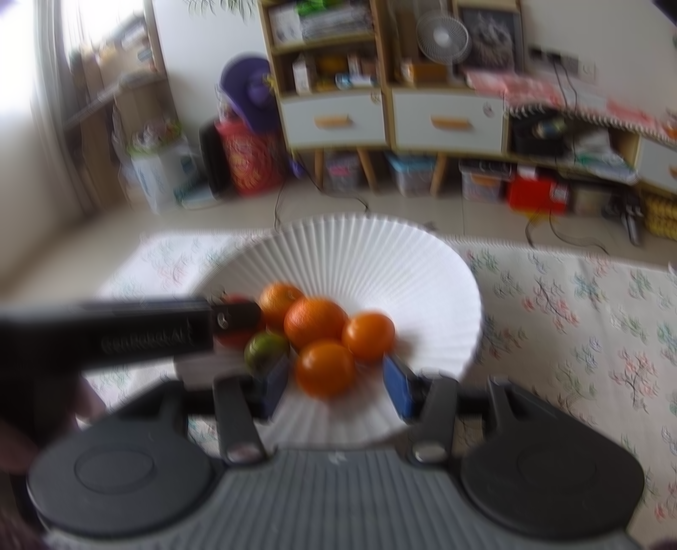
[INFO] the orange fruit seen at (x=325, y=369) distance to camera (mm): 159
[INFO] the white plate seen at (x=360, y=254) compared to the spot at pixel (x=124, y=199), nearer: white plate seen at (x=360, y=254)
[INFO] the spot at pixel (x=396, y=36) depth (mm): 783
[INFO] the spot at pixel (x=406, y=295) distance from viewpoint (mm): 221
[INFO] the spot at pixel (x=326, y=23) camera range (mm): 713
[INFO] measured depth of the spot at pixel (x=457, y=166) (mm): 1013
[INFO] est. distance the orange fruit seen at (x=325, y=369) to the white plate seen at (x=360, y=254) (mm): 125
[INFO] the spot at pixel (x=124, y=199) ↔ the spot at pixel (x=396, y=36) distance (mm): 1883
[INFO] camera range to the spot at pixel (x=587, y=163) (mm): 710
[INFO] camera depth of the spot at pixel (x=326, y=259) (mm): 265
